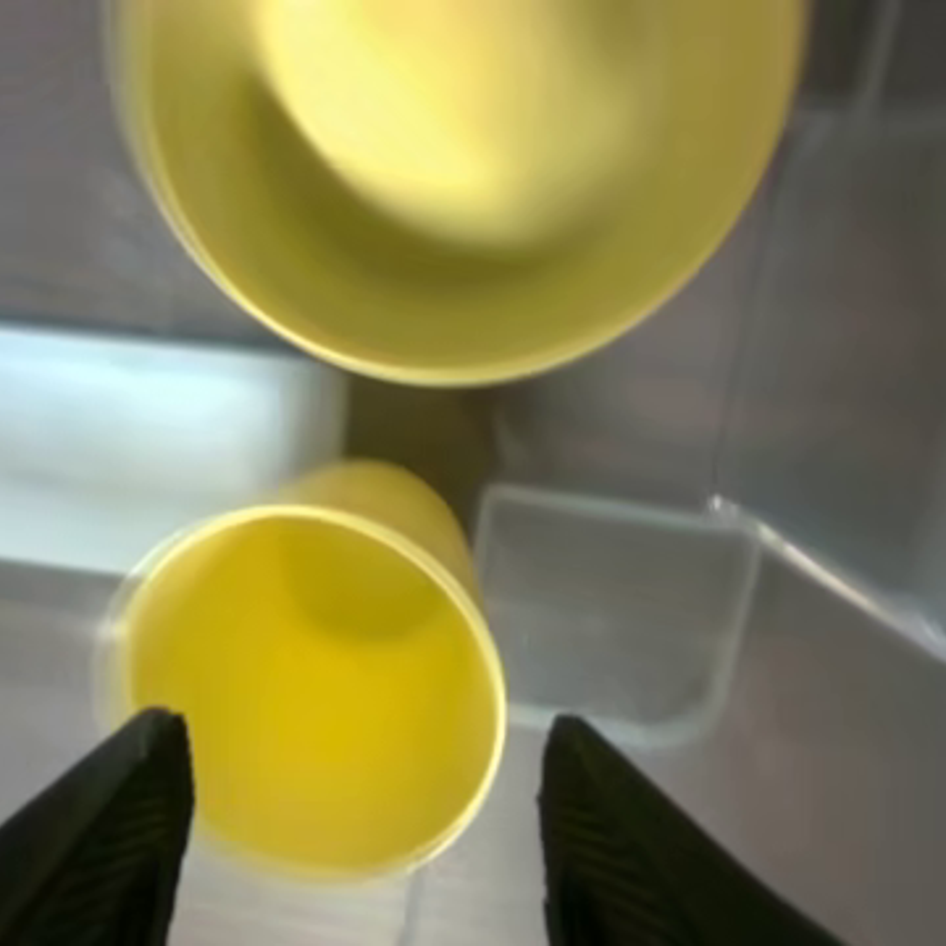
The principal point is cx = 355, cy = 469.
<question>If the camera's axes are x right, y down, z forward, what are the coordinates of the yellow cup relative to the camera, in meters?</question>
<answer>[-0.011, 0.060, 0.225]</answer>
